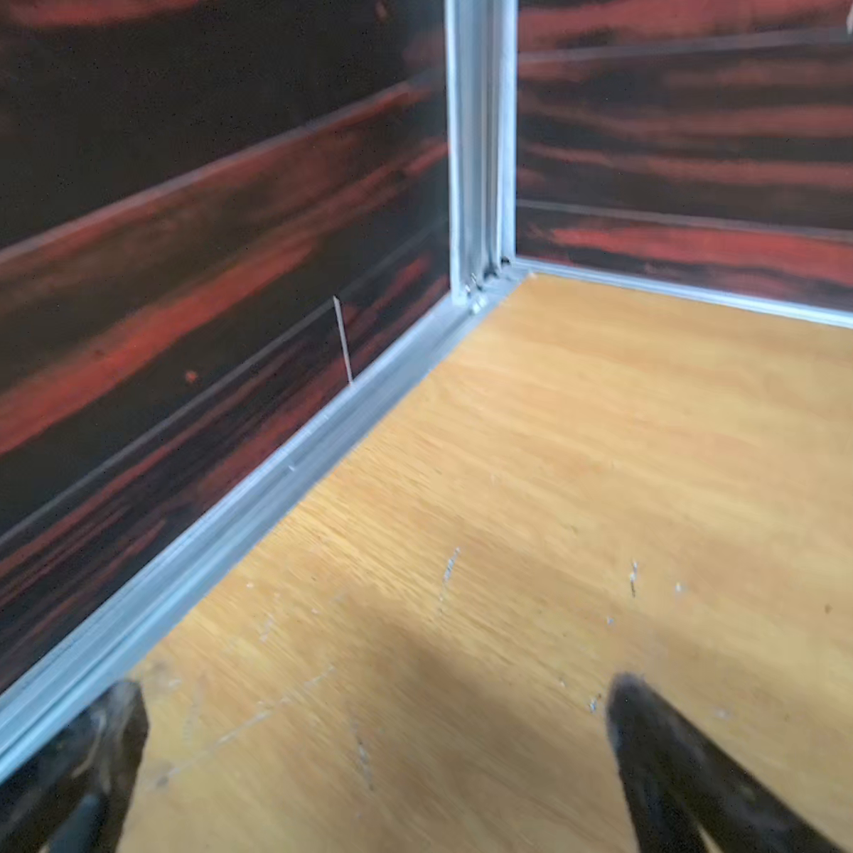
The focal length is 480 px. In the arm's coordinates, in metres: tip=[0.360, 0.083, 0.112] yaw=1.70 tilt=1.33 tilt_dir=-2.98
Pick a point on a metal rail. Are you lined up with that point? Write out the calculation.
Metal rail: pixel (185, 562)
Where the gripper would land, going straight down: (405, 844)
Error right in the image ≈ -0.130 m
Error up in the image ≈ 0.138 m
Image right, in the arm's axes = (cos(yaw), sin(yaw)) = (cos(1.70), sin(1.70)) = (-0.129, 0.992)
Image up, in the arm's axes = (-sin(yaw), cos(yaw)) = (-0.992, -0.129)
Move = error right × image right + error up × image up = -0.130 × (-0.129, 0.992) + 0.138 × (-0.992, -0.129) = (-0.120, -0.147) m
Goal = tip + move = (0.360, 0.083) + (-0.120, -0.147) = (0.240, -0.064) m
Length of the move = √((-0.120)² + (-0.147)²) = 0.190 m
Lined up (within 0.02 m)? 0.190 ≥ 0.02, so no
